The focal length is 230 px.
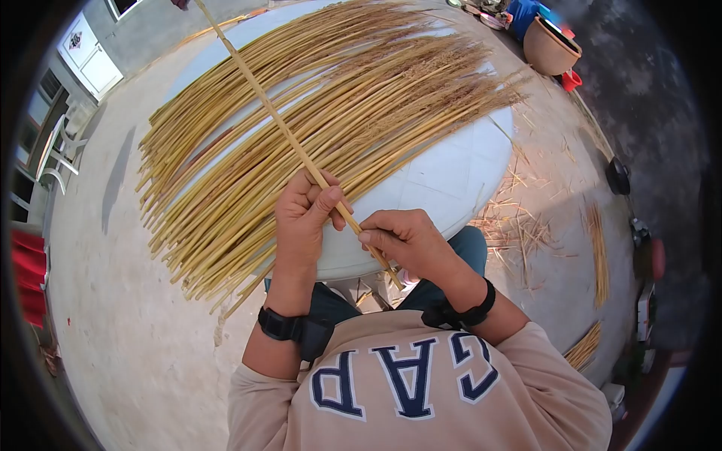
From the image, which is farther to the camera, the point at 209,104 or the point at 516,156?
the point at 516,156

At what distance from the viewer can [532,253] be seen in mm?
1042

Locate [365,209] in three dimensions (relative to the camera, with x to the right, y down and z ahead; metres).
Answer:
(0.004, -0.020, 0.334)

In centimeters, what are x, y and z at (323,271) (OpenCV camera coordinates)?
(-5.4, 6.6, 30.6)

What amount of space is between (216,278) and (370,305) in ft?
2.575

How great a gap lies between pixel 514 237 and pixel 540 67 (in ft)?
7.741

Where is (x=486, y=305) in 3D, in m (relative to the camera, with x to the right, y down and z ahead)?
(0.162, 0.108, 0.258)

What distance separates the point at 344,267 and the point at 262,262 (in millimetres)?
118

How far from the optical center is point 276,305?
25.0 centimetres

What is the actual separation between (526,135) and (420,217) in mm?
1663

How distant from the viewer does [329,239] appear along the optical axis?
0.295 meters

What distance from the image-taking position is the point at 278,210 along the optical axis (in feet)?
0.768

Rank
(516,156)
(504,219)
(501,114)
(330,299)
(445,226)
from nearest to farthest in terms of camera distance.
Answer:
(445,226) < (501,114) < (330,299) < (504,219) < (516,156)

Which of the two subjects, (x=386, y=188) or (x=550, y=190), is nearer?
(x=386, y=188)

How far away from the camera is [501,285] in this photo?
39.76 inches

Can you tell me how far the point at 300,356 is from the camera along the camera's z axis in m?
0.257

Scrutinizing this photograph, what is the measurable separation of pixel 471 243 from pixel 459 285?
1.100 ft

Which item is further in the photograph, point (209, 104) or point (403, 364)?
point (209, 104)

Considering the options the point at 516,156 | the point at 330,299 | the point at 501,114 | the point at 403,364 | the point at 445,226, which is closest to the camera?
the point at 403,364

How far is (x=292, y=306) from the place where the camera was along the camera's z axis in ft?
0.827

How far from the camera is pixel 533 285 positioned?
1018mm

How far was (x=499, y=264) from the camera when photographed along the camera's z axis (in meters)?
1.034

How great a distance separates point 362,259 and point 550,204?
1505 mm
